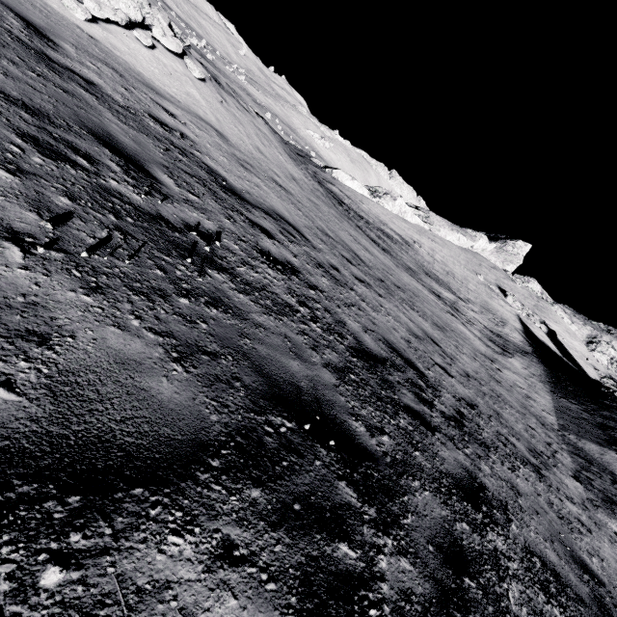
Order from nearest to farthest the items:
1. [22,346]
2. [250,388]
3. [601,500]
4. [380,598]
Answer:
[22,346], [380,598], [250,388], [601,500]

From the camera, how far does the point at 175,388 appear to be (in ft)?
5.95

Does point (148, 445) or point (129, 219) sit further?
point (129, 219)

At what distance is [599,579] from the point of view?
4.97m

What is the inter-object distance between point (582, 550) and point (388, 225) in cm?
2445

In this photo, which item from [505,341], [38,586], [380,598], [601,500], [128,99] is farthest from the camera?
[505,341]

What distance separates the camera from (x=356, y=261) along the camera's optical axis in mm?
10148

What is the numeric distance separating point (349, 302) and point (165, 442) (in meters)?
5.09

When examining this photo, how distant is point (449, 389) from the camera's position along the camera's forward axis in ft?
22.7

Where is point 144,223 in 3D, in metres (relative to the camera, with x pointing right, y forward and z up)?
(-1.67, 3.13, 0.87)

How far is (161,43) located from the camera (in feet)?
33.2

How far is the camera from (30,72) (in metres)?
3.95

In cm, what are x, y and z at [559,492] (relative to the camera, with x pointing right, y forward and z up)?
(589, 724, -431)

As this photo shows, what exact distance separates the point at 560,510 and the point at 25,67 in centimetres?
1154

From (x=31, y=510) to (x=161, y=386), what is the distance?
2.46 ft

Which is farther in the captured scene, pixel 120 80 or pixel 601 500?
pixel 601 500

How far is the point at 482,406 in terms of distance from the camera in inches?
318

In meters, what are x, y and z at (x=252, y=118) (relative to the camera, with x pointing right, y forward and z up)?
(-2.44, 13.32, 8.22)

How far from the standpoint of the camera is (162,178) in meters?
4.25

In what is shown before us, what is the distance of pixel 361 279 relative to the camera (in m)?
8.76

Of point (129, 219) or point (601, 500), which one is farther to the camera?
point (601, 500)

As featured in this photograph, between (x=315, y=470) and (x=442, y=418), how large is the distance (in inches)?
150

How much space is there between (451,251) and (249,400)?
3708 centimetres
